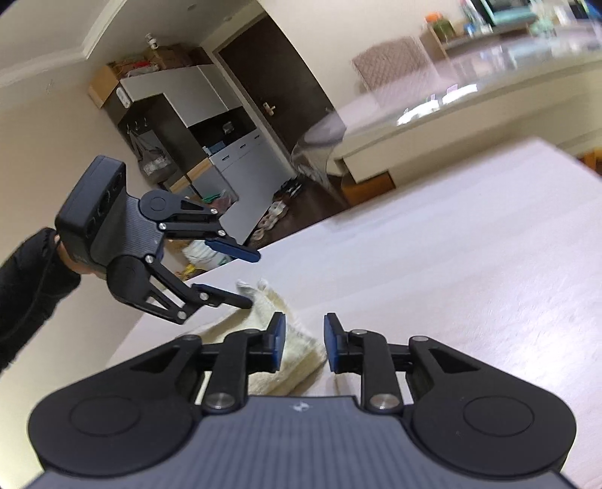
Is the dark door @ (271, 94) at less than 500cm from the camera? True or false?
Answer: true
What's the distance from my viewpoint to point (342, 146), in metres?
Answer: roughly 0.339m
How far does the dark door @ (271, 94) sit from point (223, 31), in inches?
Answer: roughly 42.3in
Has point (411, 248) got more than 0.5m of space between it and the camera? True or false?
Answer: false
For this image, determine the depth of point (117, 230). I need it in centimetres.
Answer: roughly 22.5cm
